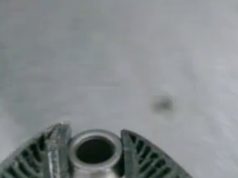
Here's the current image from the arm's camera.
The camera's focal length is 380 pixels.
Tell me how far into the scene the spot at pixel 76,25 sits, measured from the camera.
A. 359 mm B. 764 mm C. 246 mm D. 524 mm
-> C.
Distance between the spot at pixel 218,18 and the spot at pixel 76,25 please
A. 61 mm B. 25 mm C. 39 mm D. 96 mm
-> D.
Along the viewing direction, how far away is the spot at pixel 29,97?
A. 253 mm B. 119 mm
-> A.
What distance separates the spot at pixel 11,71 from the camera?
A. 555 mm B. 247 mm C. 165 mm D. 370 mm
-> B.
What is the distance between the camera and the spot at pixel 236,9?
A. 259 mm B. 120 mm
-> A.
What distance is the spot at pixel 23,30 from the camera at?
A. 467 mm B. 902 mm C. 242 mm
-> C.
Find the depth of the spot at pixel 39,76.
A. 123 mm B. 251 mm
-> B.
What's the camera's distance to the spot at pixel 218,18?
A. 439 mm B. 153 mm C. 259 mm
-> C.
